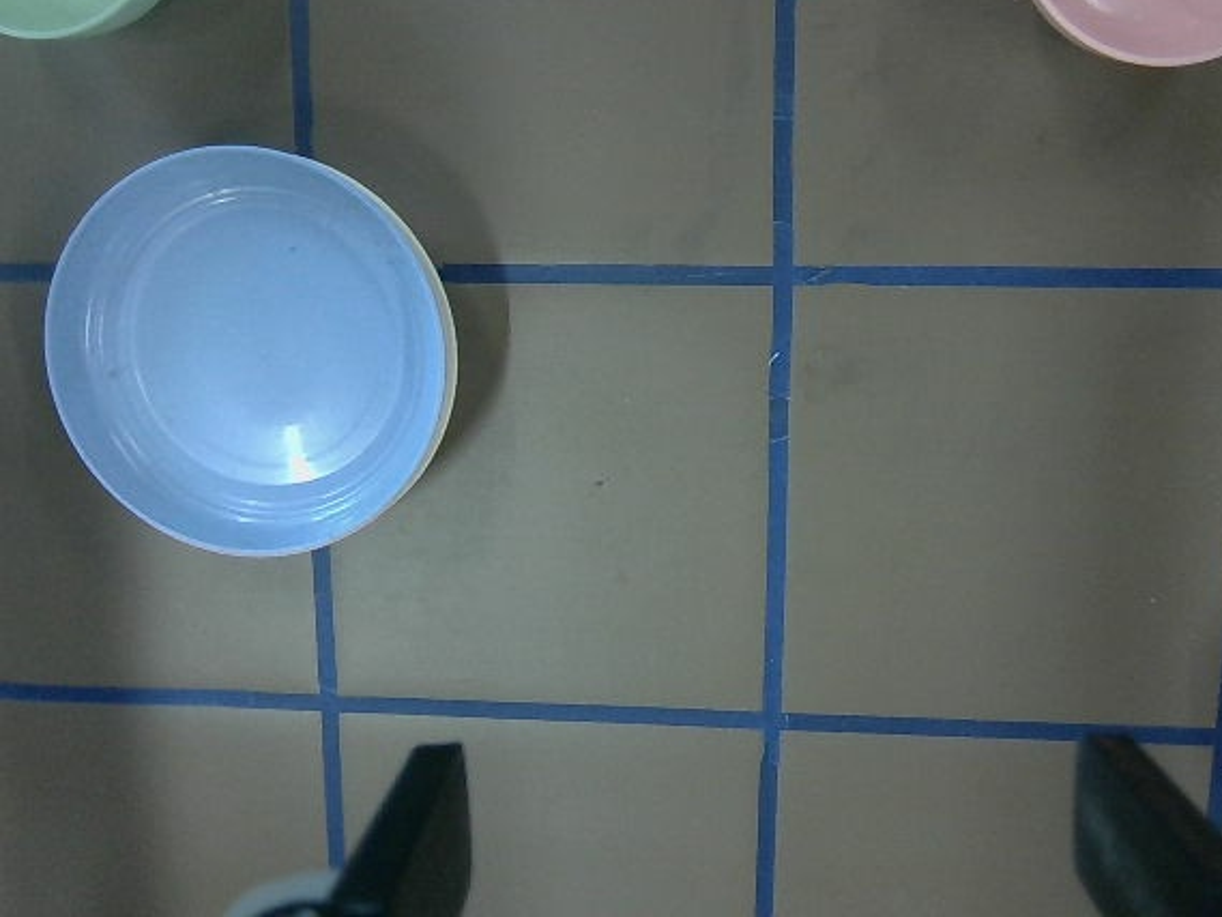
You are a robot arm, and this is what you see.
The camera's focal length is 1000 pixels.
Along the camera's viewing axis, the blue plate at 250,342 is 52.5 cm out.
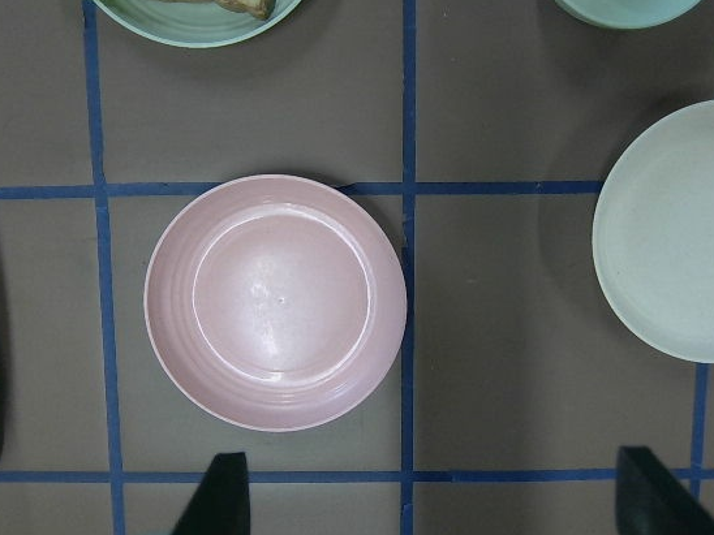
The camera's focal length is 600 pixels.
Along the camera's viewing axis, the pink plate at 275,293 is 49.0 cm out.
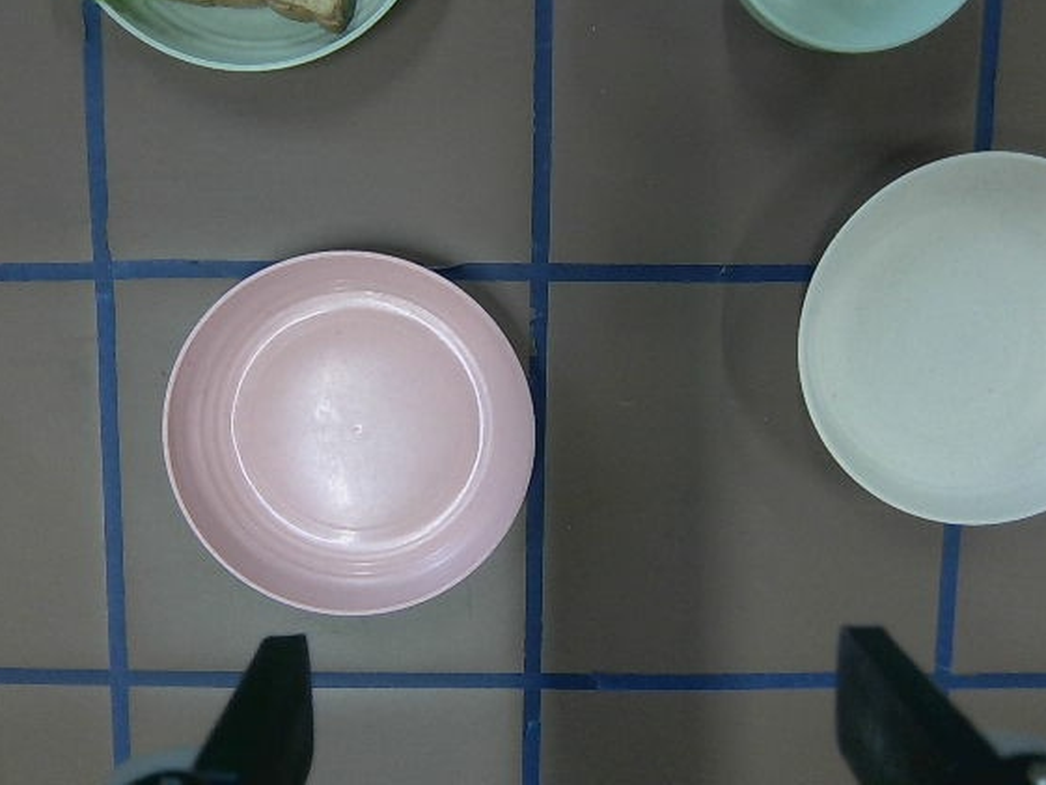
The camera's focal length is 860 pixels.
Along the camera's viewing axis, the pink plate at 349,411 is 49.4 cm out.
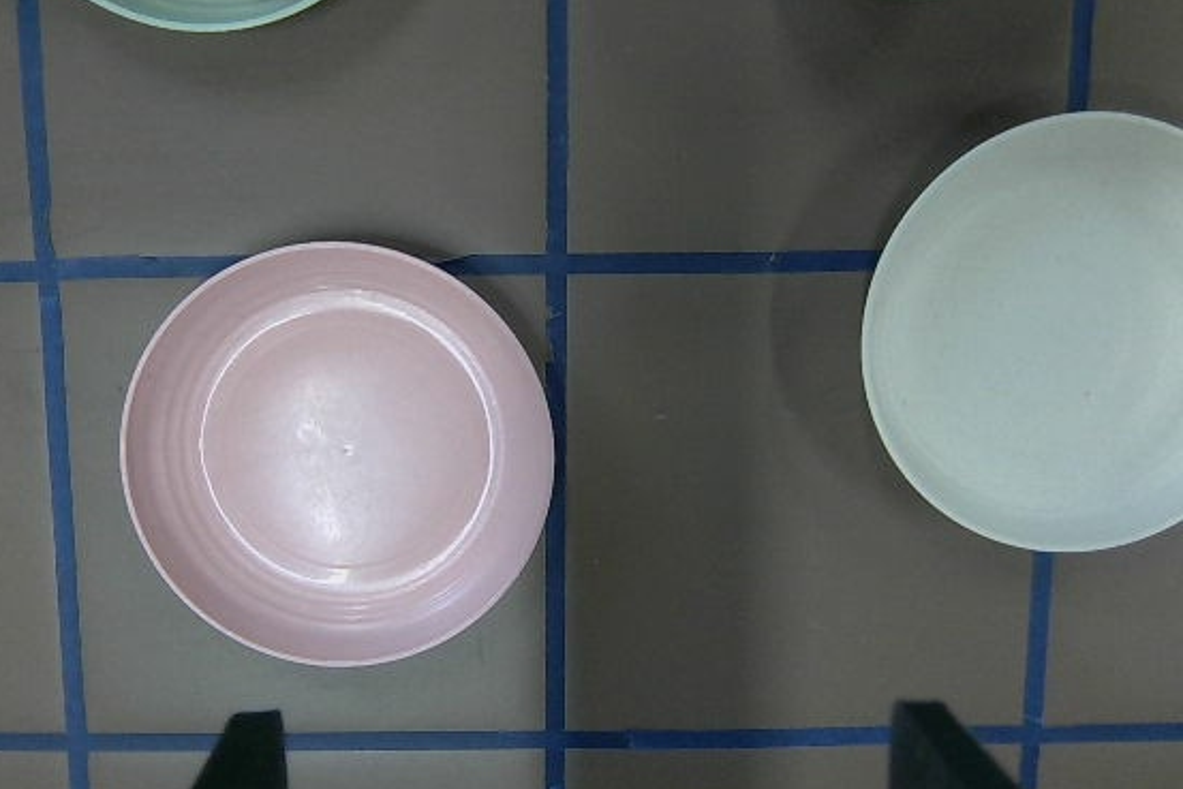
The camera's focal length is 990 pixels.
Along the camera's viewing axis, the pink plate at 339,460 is 48.8 cm out.
